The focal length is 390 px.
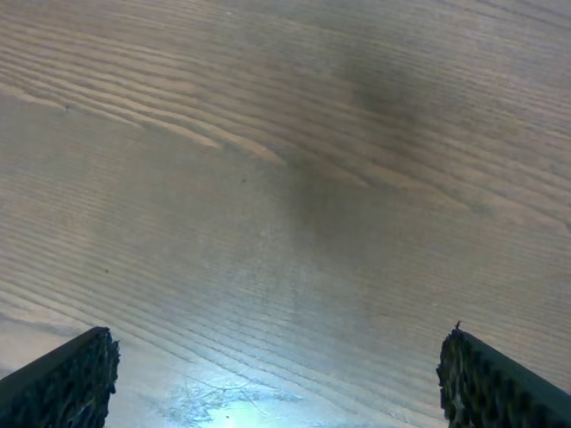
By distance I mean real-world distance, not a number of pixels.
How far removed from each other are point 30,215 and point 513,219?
16.56 inches

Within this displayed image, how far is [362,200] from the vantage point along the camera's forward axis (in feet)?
1.093

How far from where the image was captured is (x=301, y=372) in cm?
30.7

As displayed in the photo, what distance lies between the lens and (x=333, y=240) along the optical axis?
327 millimetres

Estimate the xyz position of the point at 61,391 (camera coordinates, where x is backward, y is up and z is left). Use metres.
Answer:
(-0.073, -0.034, 0.043)

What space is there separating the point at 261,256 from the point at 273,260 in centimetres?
1.1

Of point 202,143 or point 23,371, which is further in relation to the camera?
point 202,143

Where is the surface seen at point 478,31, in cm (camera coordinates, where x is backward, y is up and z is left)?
(-36.2, 17.2, -18.2)

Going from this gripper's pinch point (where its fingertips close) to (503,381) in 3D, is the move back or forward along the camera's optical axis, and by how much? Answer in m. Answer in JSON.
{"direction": "back", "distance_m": 0.025}

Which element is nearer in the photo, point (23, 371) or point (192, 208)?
point (23, 371)

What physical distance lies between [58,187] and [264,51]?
0.746 feet

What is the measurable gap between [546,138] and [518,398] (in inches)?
13.62

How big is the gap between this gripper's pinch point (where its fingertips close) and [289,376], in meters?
0.233

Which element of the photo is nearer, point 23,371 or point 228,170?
point 23,371

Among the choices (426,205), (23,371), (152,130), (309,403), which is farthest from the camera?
(152,130)

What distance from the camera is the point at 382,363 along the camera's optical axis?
1.004 ft

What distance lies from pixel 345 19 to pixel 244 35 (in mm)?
98

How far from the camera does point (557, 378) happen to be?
29.9 cm

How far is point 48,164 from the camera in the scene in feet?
1.150

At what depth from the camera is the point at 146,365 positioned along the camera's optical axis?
313 mm

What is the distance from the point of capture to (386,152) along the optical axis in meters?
0.341

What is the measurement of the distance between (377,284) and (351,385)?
8.2 cm

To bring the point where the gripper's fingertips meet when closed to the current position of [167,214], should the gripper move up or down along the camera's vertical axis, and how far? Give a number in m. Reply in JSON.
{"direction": "up", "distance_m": 0.033}

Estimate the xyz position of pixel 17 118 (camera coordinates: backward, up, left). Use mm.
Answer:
(-361, 91, 255)

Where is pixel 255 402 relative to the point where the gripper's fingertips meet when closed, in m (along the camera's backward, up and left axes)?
(-0.209, -0.116, 0.022)

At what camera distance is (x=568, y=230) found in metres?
0.321

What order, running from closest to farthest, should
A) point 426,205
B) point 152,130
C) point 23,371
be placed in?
point 23,371
point 426,205
point 152,130
